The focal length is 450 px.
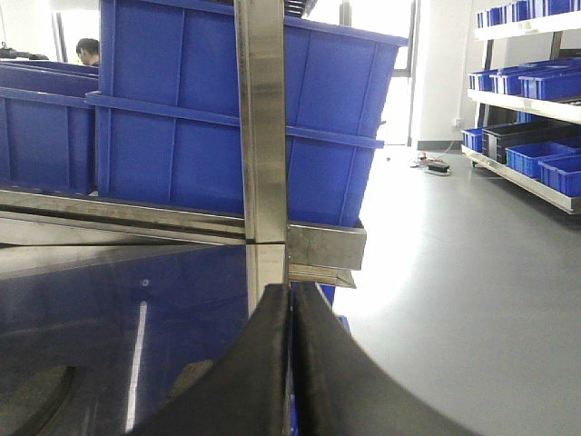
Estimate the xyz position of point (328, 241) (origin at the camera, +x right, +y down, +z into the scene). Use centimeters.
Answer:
(6.3, 6.2, 73.0)

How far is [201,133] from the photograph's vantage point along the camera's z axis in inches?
28.05

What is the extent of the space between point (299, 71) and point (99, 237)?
391 mm

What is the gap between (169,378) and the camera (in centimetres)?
38.2

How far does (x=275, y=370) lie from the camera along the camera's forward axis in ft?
0.251

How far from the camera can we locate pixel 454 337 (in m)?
2.030

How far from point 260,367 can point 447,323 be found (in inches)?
88.62

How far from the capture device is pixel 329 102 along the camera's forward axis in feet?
2.317

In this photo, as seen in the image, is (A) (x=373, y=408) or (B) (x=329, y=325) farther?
(B) (x=329, y=325)

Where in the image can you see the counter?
[92, 300]

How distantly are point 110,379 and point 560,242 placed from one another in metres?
3.226

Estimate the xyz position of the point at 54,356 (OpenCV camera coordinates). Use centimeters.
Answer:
(-21.6, 14.1, 41.5)

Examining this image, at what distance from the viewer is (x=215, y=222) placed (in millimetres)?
715

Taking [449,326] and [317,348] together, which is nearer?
[317,348]

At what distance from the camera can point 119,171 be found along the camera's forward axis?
0.737 m

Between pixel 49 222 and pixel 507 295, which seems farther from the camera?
pixel 507 295

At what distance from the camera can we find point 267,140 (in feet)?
2.051

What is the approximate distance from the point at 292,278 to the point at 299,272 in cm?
1.5
